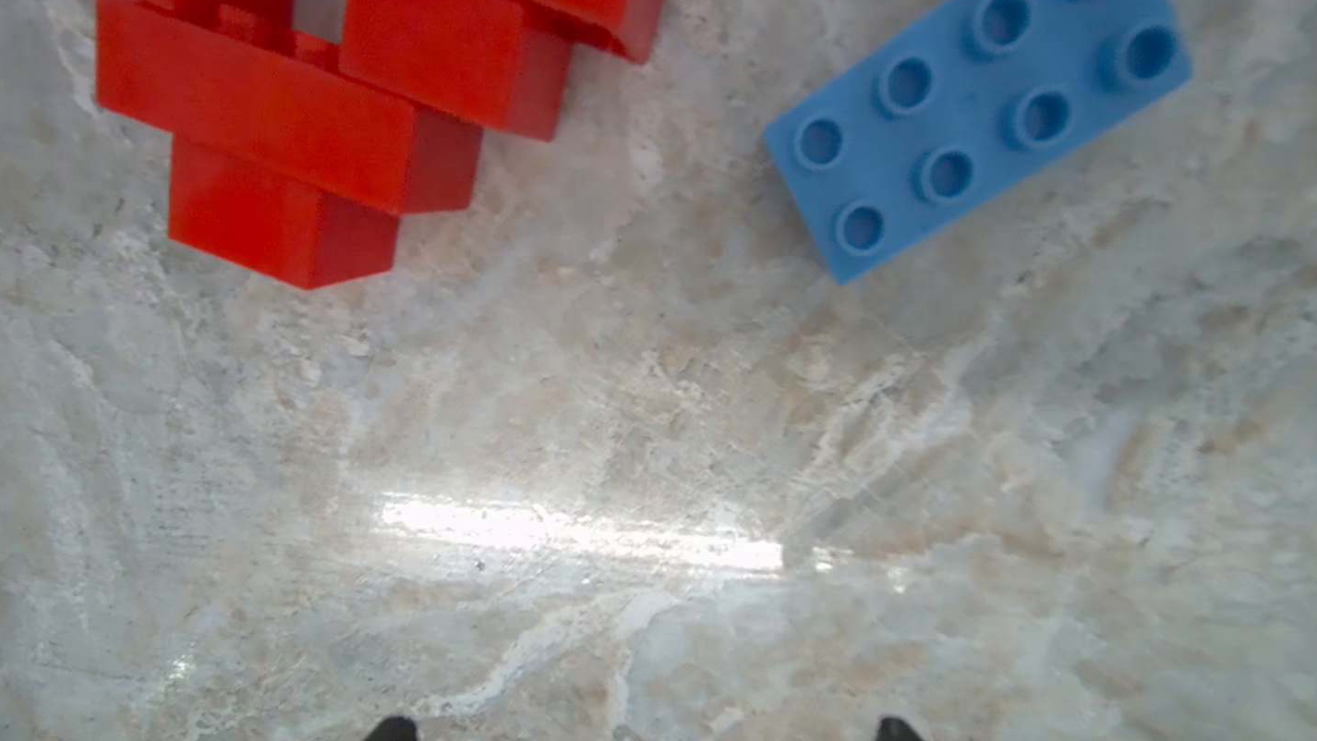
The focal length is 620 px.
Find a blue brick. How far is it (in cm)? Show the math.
Location: (976, 83)
Opposite edges: (935, 9), (1033, 172)
Apparent span = sqrt((1033 - 935)**2 + (172 - 9)**2) = 190 px
Real span ~ 3.2 cm
Distance from the camera = focal length * real span / apparent span = 620 * 3.2 / 190 = 10.4 cm
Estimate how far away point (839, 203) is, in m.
0.117
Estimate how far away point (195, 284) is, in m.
0.163
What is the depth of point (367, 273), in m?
0.143
